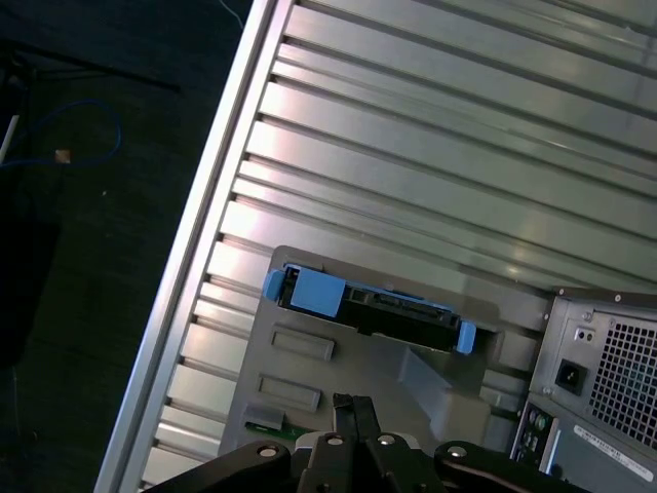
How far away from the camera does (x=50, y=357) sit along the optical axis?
1186 mm

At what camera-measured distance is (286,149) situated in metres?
0.383

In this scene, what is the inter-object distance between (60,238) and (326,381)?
1.168 m

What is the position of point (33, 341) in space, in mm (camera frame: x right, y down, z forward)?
(-874, 266, 1186)

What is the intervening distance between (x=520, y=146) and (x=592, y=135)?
7.2 centimetres

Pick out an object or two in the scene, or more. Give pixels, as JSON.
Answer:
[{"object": "blue cable", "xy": [119, 134]}]

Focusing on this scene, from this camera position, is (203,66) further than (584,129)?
Yes

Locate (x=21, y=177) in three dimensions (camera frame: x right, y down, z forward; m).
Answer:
(-0.927, -0.224, 1.207)

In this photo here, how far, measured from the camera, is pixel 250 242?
14.98 inches

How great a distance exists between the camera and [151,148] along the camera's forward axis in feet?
3.990

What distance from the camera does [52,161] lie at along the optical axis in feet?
3.976

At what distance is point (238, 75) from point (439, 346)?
0.308 metres

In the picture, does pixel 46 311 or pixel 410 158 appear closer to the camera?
pixel 410 158

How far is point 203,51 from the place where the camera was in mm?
1224

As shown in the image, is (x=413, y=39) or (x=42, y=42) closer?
(x=413, y=39)

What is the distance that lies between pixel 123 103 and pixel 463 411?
1.329 metres

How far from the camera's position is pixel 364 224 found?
0.382 metres

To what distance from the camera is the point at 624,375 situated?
0.290 metres
